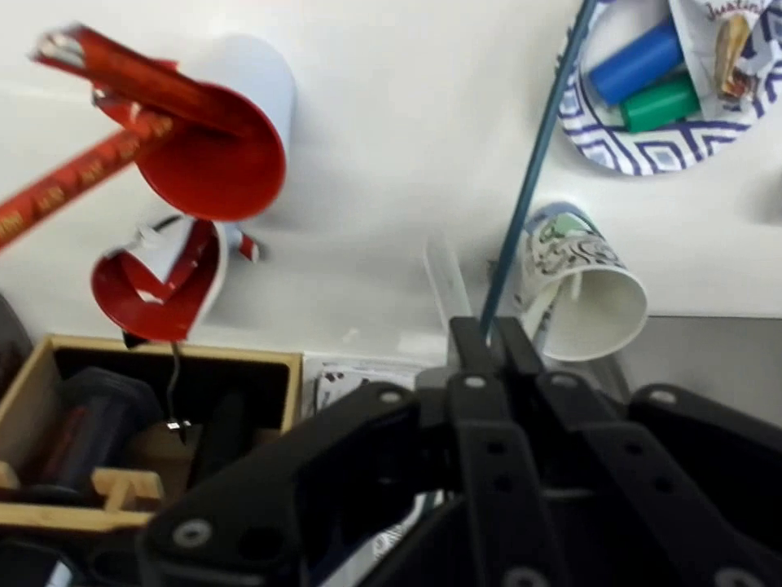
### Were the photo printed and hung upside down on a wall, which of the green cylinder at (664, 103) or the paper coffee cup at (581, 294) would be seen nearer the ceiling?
the paper coffee cup

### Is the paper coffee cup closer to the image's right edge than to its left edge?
yes

